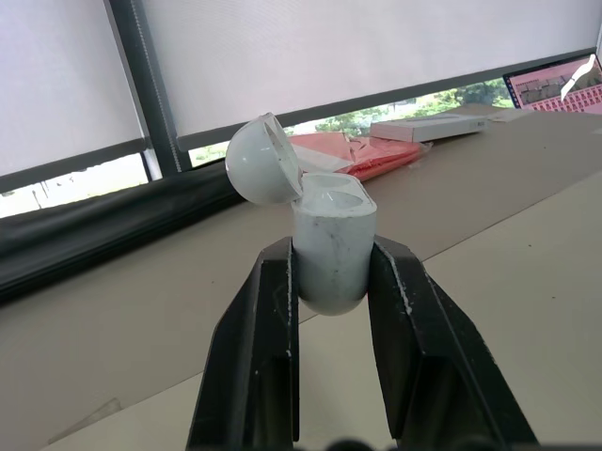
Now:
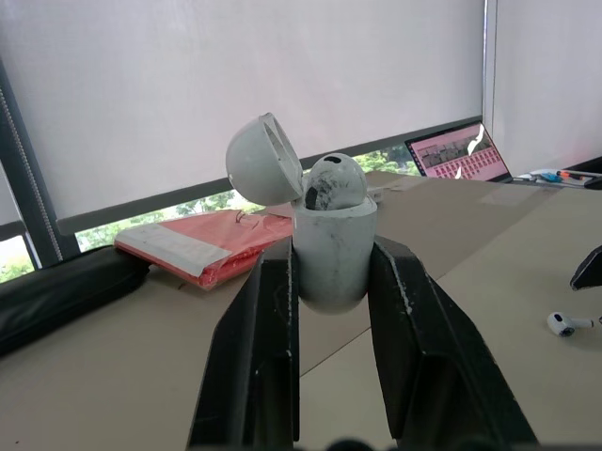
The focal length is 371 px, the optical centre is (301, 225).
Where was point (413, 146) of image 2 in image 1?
[512, 80]
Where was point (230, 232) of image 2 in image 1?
[345, 148]
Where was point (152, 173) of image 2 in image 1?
[257, 97]
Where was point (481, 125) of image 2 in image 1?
[593, 57]
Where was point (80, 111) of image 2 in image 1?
[197, 35]
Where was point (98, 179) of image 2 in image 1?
[211, 101]
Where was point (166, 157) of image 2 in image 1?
[270, 82]
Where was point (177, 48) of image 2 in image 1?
out of view
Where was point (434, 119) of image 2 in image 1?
[537, 52]
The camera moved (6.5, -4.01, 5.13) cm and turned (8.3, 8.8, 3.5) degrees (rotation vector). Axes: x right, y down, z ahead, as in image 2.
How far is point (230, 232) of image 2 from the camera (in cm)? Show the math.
Same point in image 1: (345, 148)
Lens distortion: small
With the camera's turn undone = (345, 148) rotated by (-8.3, -8.8, -3.5) degrees = (284, 202)
Parallax in x = 284 - 230 = 54 px
Pixels from centre = 284 - 301 = -17 px
Depth = (focal length * move right - pixels from centre * move ahead) / parallax = (371 * 6.5 - (-17) * 5.13) / 54 = (2411.5 - (-87.21)) / 54 = 2498.71 / 54 = 46.3 cm
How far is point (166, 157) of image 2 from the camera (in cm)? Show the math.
Same point in image 1: (270, 82)
Lens distortion: small
With the camera's turn undone = (270, 82) rotated by (-8.3, -8.8, -3.5) degrees = (207, 142)
Parallax in x = 207 - 166 = 41 px
Pixels from centre = 207 - 301 = -94 px
Depth = (focal length * move right - pixels from centre * move ahead) / parallax = (371 * 6.5 - (-94) * 5.13) / 41 = (2411.5 - (-482.22)) / 41 = 2893.72 / 41 = 70.6 cm
